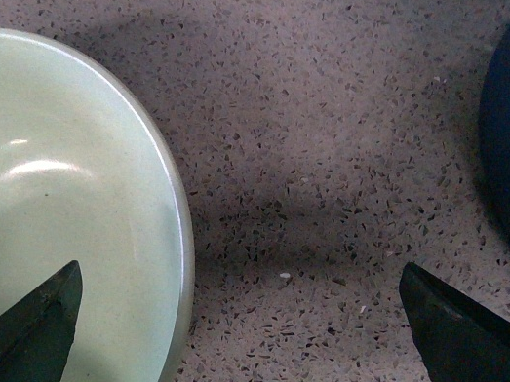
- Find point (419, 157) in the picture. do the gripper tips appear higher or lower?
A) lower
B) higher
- A
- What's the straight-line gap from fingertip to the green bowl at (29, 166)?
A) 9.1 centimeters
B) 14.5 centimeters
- A
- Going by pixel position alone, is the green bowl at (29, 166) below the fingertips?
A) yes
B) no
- B
